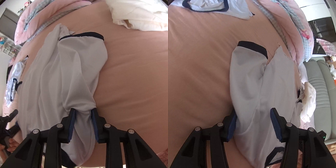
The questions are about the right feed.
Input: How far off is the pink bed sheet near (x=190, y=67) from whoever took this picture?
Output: About 7.6 cm.
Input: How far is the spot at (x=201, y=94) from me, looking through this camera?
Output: About 8.1 cm.
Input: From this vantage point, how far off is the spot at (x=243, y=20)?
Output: About 19.6 cm.
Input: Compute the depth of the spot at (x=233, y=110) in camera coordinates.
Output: About 10.5 cm.
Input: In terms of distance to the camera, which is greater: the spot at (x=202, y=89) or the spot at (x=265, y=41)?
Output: The spot at (x=265, y=41).
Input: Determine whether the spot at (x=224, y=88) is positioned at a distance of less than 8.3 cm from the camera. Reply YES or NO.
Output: NO.
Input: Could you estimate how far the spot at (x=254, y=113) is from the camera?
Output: About 12.8 cm.
